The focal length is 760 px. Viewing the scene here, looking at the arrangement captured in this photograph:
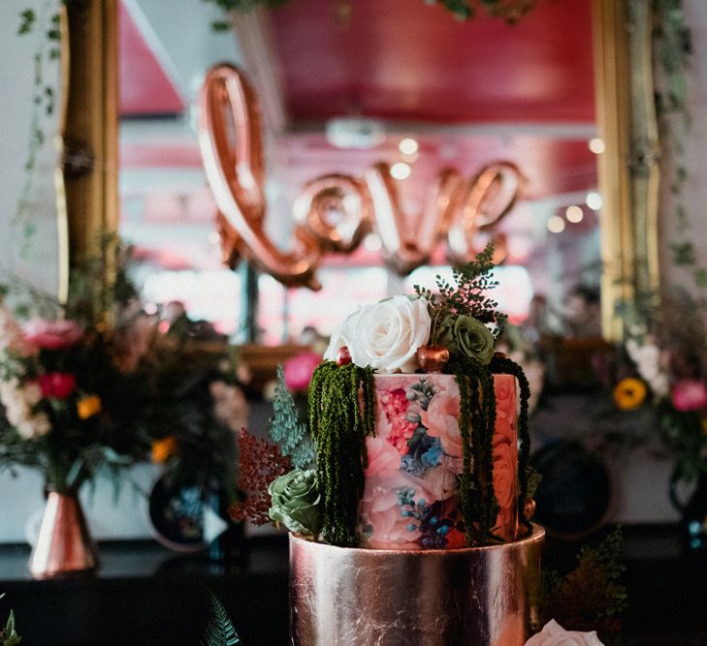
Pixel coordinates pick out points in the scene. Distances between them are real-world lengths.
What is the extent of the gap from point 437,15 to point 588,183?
0.66 metres

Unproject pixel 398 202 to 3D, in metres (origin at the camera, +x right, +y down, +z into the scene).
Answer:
(0.12, -0.33, 2.12)

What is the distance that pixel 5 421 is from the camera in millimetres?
1789

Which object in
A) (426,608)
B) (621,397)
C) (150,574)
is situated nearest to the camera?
(426,608)

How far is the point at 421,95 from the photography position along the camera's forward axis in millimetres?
2256

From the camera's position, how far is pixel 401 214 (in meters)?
2.11

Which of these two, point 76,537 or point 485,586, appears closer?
point 485,586

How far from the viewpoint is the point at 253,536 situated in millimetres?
2076

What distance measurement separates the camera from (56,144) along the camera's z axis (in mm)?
2023

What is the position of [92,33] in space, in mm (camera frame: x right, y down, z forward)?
(-709, -788, 2074)

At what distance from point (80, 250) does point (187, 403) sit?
0.51m

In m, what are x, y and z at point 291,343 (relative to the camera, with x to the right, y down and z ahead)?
(-0.17, 0.06, 2.12)

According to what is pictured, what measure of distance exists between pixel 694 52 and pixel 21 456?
2136 millimetres

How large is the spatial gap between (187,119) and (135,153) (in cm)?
17

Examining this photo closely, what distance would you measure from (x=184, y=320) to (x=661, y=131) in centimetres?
147

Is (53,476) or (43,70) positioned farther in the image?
(43,70)

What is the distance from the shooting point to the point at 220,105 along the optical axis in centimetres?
212

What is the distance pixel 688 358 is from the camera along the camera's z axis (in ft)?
6.68

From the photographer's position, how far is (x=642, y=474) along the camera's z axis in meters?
2.18

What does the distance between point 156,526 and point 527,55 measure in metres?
1.69

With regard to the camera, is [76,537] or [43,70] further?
[43,70]

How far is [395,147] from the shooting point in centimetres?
220

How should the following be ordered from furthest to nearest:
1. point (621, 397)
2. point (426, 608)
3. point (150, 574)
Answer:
point (621, 397) > point (150, 574) > point (426, 608)
